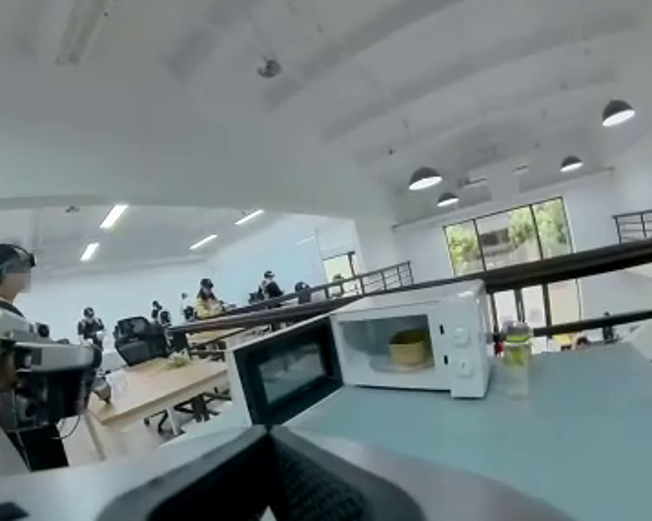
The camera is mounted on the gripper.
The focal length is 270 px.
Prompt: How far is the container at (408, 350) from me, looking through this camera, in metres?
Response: It's about 0.780 m away.

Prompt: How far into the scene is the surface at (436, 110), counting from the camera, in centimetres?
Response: That's 396.3 cm.

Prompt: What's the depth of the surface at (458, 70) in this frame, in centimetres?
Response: 320.1 cm, roughly.

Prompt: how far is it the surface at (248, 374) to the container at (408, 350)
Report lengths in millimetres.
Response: Roughly 466 mm.

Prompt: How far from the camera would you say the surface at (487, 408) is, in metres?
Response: It's about 0.522 m away.

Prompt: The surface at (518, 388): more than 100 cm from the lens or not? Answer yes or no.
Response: no

